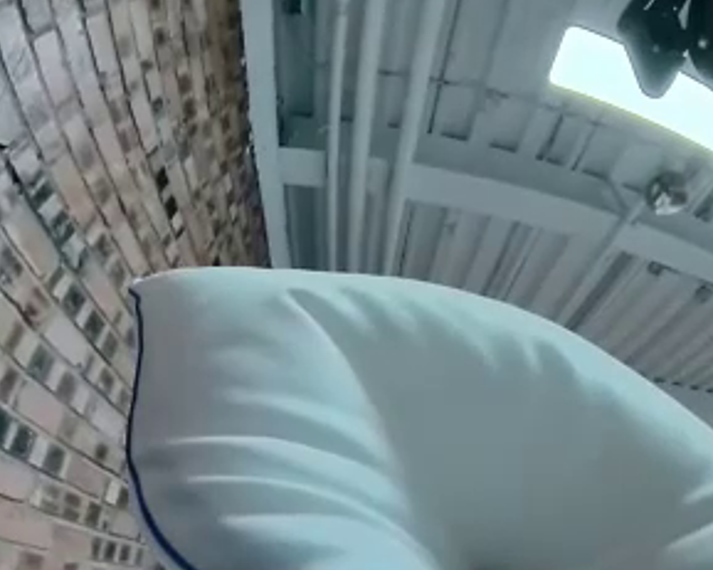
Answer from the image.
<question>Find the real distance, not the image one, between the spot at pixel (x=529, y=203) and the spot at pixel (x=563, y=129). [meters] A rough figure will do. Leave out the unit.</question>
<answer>0.47</answer>
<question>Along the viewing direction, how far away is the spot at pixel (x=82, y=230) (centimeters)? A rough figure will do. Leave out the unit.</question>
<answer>60</answer>
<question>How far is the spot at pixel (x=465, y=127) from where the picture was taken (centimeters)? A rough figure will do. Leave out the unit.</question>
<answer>178</answer>
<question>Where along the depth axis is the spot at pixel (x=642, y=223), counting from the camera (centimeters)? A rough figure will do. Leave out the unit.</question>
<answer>146</answer>
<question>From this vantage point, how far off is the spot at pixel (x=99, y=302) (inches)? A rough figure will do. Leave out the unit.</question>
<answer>26</answer>
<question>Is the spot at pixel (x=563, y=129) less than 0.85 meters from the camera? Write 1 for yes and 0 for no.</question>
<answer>0</answer>
